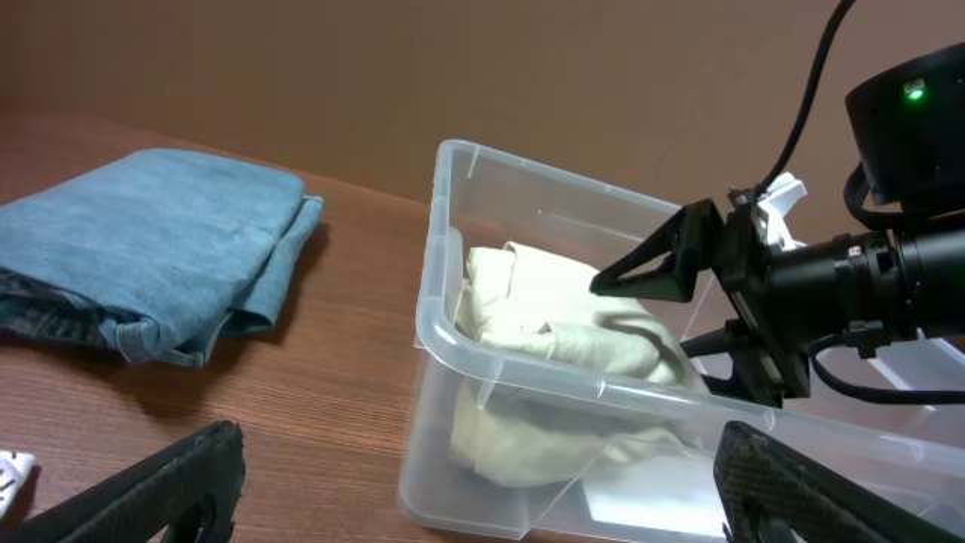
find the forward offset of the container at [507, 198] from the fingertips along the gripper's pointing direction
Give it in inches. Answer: About 13.1 in, forward only.
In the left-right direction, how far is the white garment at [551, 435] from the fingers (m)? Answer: Estimate: 0.031 m right.
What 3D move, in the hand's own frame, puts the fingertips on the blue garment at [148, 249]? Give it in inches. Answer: Go 8.4 in left, 2.0 in down and 8.3 in forward.
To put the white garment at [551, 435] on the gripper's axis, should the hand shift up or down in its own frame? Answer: Move down.
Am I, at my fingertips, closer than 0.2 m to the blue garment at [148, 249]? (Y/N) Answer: N.
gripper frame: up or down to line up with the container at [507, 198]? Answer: To aim directly at the container at [507, 198], the end effector must shift, in its own frame, down.
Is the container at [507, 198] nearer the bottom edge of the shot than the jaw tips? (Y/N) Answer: N.
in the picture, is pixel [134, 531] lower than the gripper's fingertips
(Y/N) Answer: Y.
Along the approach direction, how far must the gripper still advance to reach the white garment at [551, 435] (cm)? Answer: Approximately 9.5 cm.
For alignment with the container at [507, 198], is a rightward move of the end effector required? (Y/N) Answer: Y.
